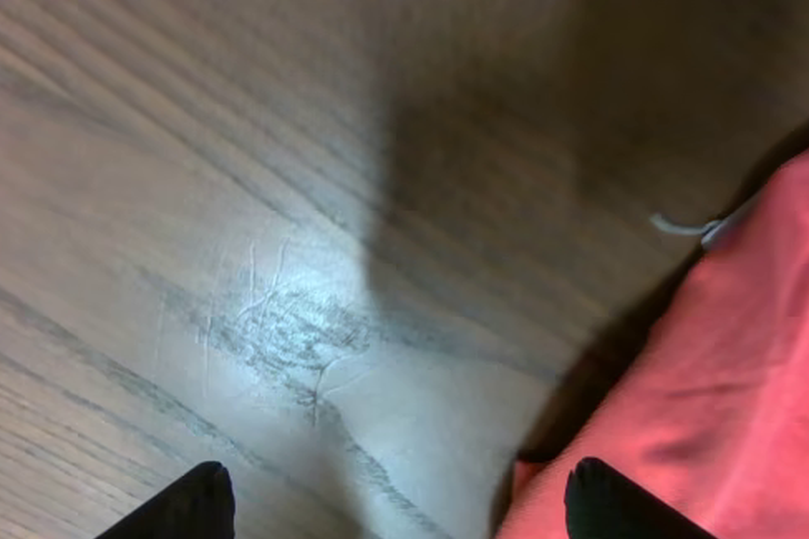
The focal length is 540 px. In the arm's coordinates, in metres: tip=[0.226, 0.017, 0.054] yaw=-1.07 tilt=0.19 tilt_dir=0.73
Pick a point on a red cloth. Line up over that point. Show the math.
Red cloth: at (758, 422)
Where the gripper would land: (406, 349)
Offset right in the picture ≈ 0.105 m
Offset up in the picture ≈ -0.020 m
Picture right, in the arm's axes = (cos(yaw), sin(yaw)) = (cos(-1.07), sin(-1.07)) = (0.480, -0.877)
Picture up, in the arm's axes = (-sin(yaw), cos(yaw)) = (0.877, 0.480)
Move = offset right × picture right + offset up × picture up = 0.105 × (0.480, -0.877) + (-0.020) × (0.877, 0.480) = (0.033, -0.102) m
Goal = tip + move = (0.226, 0.017) + (0.033, -0.102) = (0.259, -0.085) m
Distance to move = √(0.033² + (-0.102)²) = 0.107 m
Lined up before moving (within 0.02 m)? 0.107 ≥ 0.02, so no
